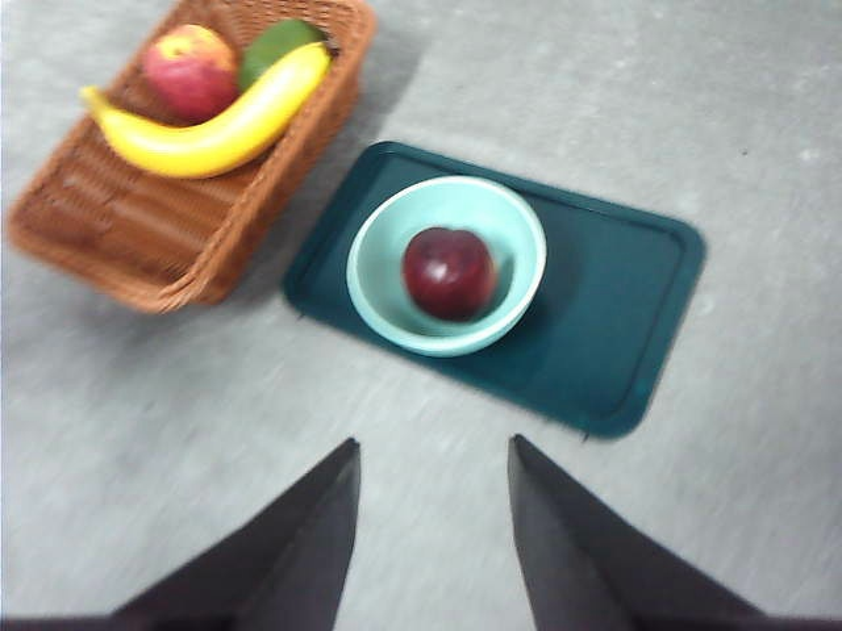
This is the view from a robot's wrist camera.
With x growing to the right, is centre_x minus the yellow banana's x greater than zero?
yes
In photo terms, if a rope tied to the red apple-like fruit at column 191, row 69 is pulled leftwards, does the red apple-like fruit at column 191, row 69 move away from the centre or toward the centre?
away from the centre
